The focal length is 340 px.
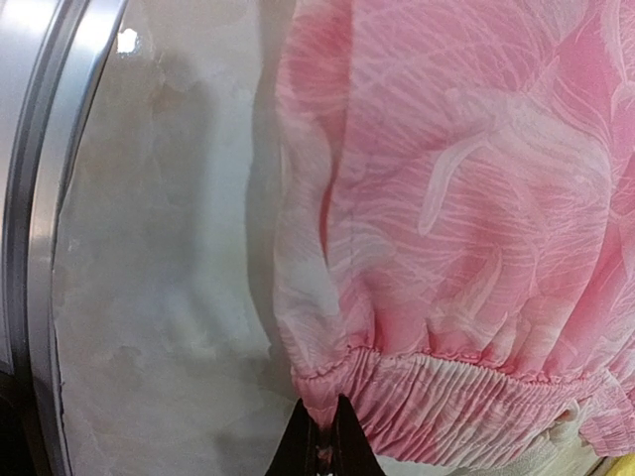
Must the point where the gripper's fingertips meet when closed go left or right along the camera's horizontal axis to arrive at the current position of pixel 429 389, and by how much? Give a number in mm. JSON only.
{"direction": "right", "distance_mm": 38}

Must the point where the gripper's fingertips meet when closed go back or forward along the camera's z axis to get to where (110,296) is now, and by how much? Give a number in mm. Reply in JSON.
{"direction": "back", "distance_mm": 18}

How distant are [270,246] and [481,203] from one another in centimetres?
6.1

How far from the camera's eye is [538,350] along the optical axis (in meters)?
0.116

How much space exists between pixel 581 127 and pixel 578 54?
0.027 metres

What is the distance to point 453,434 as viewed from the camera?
11.8cm

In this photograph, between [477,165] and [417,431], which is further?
[417,431]

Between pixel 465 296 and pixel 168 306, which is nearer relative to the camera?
pixel 168 306

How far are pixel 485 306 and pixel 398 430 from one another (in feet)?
0.182

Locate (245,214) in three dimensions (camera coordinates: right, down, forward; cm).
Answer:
(-1.7, -0.5, 7.7)

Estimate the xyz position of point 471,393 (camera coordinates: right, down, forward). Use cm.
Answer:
(5.9, 6.1, 11.2)

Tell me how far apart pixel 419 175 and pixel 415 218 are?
0.039 feet

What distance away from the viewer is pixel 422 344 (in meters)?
0.102

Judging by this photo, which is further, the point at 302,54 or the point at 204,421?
the point at 204,421

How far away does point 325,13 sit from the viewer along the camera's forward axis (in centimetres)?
6.7

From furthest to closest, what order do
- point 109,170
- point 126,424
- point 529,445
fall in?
point 529,445, point 126,424, point 109,170

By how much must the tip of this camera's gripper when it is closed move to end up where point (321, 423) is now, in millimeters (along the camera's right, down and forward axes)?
(0, -4, -14)

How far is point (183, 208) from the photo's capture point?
0.242 feet

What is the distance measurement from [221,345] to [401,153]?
0.069 m

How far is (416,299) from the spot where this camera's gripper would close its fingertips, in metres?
0.044

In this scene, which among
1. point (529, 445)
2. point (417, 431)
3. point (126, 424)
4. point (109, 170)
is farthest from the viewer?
point (529, 445)

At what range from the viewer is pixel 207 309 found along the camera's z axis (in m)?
0.082

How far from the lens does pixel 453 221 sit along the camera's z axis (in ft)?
0.299

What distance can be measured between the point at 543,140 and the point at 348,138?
0.067 metres

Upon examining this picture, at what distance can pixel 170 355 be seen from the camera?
0.273 ft

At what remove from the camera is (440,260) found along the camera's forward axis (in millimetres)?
94

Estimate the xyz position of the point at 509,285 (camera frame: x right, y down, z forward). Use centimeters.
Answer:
(6.6, 1.7, 10.4)
